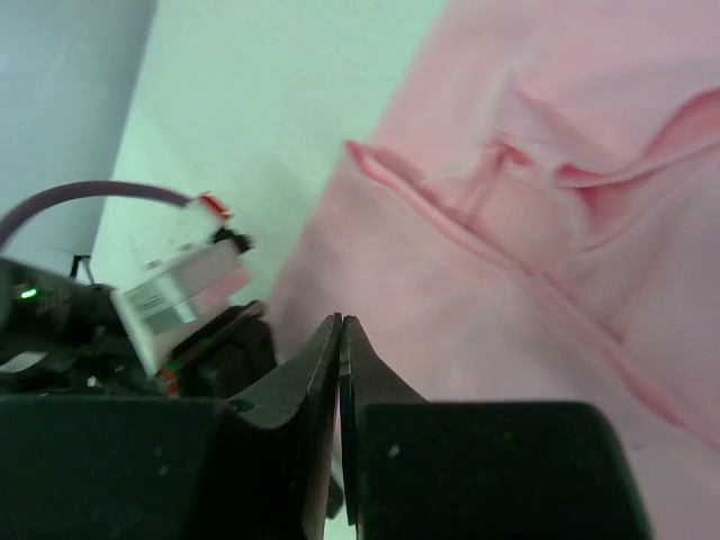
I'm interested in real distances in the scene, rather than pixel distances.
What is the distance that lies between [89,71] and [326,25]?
0.460 meters

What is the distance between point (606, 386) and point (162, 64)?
590 mm

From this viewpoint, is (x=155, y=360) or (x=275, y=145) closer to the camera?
(x=155, y=360)

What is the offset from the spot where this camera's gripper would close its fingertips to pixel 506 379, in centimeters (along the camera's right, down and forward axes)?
(7.7, 3.3, 6.1)

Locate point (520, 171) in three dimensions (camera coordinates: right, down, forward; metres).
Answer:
(0.078, -0.051, 0.214)

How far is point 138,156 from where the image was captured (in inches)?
23.09

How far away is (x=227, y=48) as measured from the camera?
0.425 meters

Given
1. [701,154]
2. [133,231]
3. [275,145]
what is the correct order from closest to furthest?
[701,154]
[275,145]
[133,231]

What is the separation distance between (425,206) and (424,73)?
8.0 cm

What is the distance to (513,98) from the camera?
218mm

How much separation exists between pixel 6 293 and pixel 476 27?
0.270 m

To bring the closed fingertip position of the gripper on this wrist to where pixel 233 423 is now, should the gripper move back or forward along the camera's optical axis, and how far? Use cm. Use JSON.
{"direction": "back", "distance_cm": 11.6}

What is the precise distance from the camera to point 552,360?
7.72 inches

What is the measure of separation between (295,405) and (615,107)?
0.617 ft

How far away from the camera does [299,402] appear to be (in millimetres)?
77

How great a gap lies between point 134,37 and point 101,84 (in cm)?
8.1

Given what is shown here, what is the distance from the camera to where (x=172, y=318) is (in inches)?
7.77

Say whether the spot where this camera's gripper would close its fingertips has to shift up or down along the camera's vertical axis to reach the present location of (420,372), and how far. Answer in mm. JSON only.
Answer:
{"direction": "down", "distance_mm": 38}

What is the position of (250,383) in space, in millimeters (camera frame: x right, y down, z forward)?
(-61, 59, 244)

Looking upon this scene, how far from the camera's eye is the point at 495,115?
0.736 feet

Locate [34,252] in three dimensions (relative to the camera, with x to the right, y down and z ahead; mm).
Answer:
(-532, -40, 711)

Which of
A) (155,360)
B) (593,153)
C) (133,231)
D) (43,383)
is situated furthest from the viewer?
(133,231)

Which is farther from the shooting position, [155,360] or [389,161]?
[389,161]

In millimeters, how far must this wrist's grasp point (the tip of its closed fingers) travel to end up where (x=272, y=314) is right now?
212

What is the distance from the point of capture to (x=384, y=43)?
28.1cm

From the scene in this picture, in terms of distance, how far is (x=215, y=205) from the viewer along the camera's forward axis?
0.723ft
